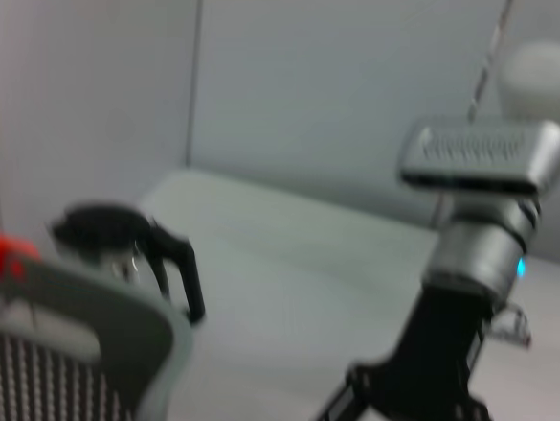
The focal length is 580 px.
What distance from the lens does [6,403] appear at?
0.398 meters

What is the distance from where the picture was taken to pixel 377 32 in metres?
0.770

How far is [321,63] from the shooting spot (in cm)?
80.3

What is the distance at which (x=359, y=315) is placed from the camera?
64.2 centimetres

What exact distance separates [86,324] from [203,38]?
0.564 m

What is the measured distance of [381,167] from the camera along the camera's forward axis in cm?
85.9

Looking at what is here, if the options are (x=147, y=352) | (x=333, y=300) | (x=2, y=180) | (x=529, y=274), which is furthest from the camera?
(x=529, y=274)

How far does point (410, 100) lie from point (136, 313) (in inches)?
22.92

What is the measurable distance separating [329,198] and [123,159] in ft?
1.080

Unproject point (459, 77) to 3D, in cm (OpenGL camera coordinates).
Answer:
(23.7, 17.6, -77.7)

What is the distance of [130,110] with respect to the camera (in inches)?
27.56

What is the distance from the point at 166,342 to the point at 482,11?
0.616m

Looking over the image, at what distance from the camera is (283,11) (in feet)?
2.556

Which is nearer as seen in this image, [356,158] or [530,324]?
[530,324]

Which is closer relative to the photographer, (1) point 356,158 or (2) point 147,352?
(2) point 147,352

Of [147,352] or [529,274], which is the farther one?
[529,274]

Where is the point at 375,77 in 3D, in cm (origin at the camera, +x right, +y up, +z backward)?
(13.0, 18.1, -79.8)

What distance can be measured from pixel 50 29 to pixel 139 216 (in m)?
0.183

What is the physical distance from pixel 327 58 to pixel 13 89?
433 millimetres

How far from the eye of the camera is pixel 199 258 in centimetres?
69.2

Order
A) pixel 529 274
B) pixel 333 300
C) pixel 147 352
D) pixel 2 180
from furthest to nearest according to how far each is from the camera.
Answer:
pixel 529 274 > pixel 333 300 > pixel 2 180 > pixel 147 352

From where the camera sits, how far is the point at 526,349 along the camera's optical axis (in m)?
0.636

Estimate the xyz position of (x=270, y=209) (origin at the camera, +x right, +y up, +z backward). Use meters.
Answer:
(-0.014, 0.001, -0.821)
